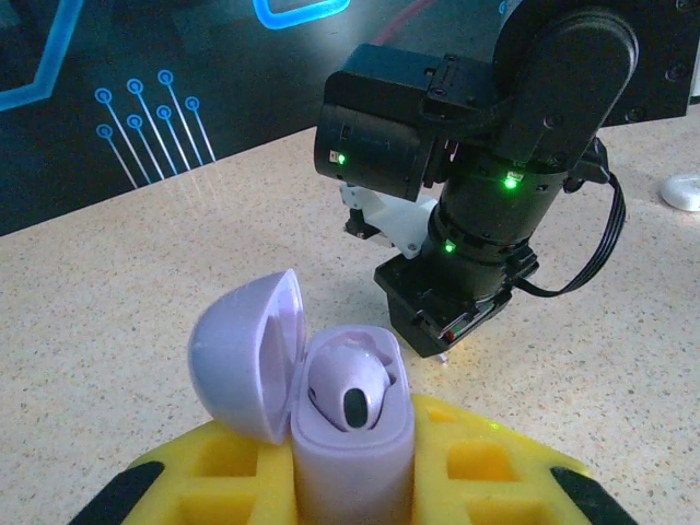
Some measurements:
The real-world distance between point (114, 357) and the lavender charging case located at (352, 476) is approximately 39.9 centimeters.
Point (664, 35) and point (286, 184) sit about 44.8 centimeters from each other.
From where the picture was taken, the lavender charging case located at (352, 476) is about 6.0 centimeters away.
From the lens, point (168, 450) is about 6.4 centimeters away.
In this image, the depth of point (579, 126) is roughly 15.6 centimeters.
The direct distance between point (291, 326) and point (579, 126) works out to 13.5 centimeters.
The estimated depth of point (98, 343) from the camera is 40.2 centimeters.
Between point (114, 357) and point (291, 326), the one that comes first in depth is point (291, 326).
